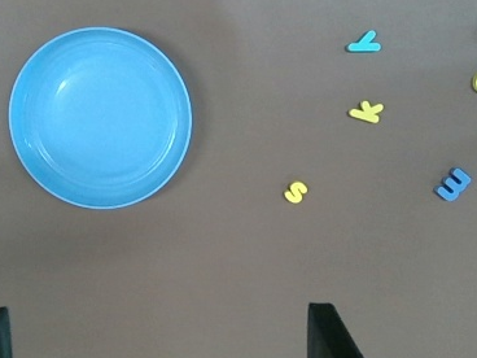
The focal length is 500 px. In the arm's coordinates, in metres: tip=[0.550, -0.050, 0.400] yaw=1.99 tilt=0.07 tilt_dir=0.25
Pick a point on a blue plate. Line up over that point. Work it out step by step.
Blue plate: at (101, 112)
Spot straight below the gripper: (188, 126)
Error right in the picture: about -0.096 m
Error up in the picture: about 0.015 m
Picture right, in the arm's axes = (cos(yaw), sin(yaw)) = (cos(1.99), sin(1.99)) = (-0.407, 0.913)
Picture up, in the arm's axes = (-sin(yaw), cos(yaw)) = (-0.913, -0.407)
Move = error right * picture right + error up * picture up = -0.096 * (-0.407, 0.913) + 0.015 * (-0.913, -0.407) = (0.025, -0.094) m
New position = tip + move = (0.550, -0.050) + (0.025, -0.094) = (0.575, -0.144) m
Length of the move = sqrt(0.025^2 + (-0.094)^2) = 0.097 m
Lined up before the move (within 0.02 m)? 0.097 >= 0.02, so no
